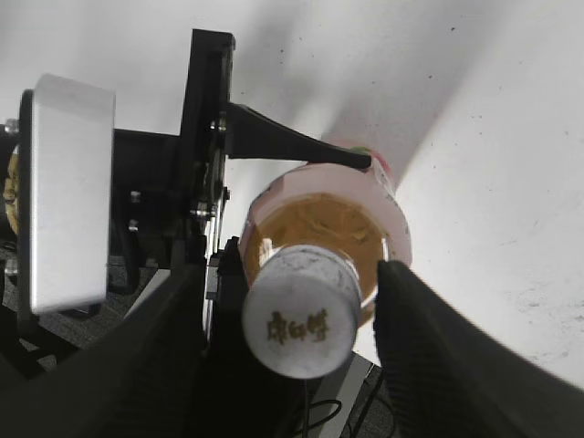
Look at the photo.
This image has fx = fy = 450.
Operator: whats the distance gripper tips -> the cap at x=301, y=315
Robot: 16mm
